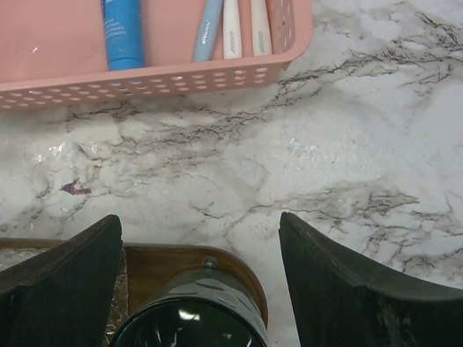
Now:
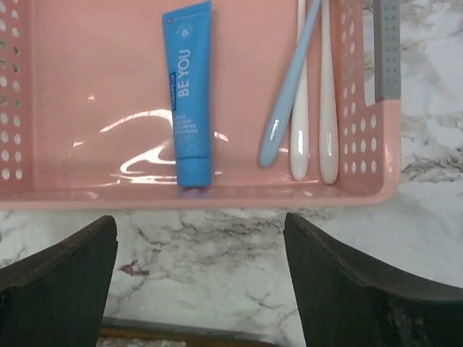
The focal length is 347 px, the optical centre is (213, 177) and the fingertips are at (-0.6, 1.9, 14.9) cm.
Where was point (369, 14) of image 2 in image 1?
out of view
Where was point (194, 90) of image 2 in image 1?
out of view
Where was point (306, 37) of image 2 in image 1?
out of view
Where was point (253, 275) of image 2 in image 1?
[196, 184]
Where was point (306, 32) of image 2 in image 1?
out of view
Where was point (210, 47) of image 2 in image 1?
out of view
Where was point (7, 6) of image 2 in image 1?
out of view
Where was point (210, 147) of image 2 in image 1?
[142, 49]
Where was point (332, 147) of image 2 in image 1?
[265, 43]
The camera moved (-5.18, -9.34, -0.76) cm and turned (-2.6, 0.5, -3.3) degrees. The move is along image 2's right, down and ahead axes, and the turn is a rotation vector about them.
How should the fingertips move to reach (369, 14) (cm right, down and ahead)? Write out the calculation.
Match in image 1: out of view, so can't triangulate
Estimated depth ~ 24.3 cm
Right of the camera ~ 11.1 cm
Down from the camera ~ -11.6 cm
From the fingertips = (right, down, depth) - fingertips = (11.1, -11.6, 24.3) - (-0.6, 1.9, 14.9) = (11.7, -13.5, 9.4) cm
Would the fingertips close on that exact spot? no
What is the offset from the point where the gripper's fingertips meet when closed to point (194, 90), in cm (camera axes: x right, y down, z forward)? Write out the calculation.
Match in image 1: out of view, so can't triangulate
Estimated depth ~ 27.3 cm
Right of the camera = (x - centre x) * depth / focal length = (194 - 213) * 27.3 / 347 = -1.5 cm
Down from the camera = (y - centre y) * depth / focal length = (90 - 177) * 27.3 / 347 = -6.8 cm
From the fingertips = (right, down, depth) - fingertips = (-1.5, -6.8, 27.3) - (-0.6, 1.9, 14.9) = (-0.9, -8.7, 12.4) cm
Would the fingertips close on that exact spot? no
